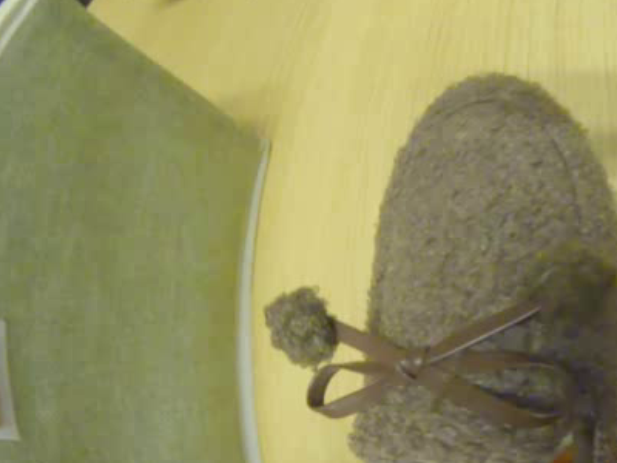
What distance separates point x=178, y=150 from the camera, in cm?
22.2
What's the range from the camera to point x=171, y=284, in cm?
22.1
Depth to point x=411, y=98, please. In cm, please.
22.4
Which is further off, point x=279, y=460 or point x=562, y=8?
point x=279, y=460
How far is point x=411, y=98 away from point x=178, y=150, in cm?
11.3
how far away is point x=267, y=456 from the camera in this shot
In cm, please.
23.7
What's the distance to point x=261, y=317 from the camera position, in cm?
24.4
